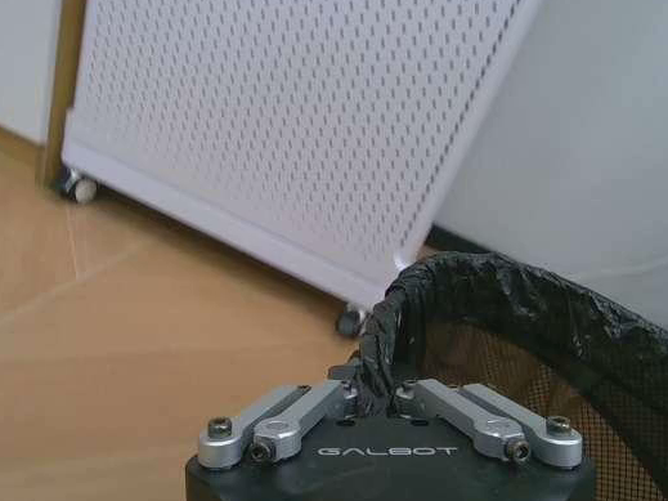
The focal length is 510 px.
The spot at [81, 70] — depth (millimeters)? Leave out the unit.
731
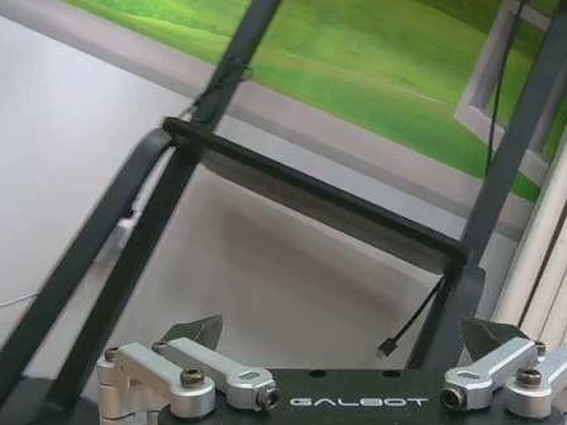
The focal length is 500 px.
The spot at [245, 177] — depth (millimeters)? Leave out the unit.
816
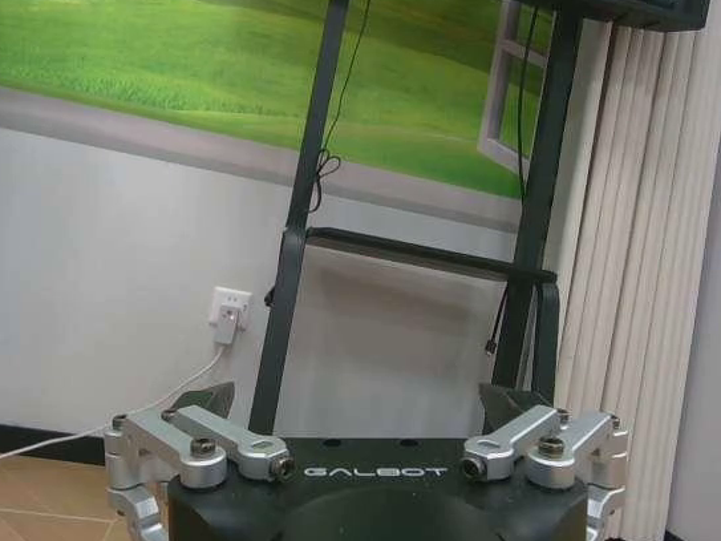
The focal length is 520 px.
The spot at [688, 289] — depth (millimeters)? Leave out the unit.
1246
